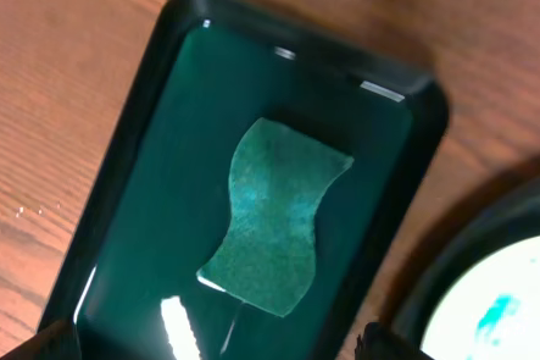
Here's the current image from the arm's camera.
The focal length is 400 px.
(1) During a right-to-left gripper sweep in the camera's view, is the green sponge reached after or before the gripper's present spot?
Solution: before
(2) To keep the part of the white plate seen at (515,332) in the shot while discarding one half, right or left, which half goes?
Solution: left
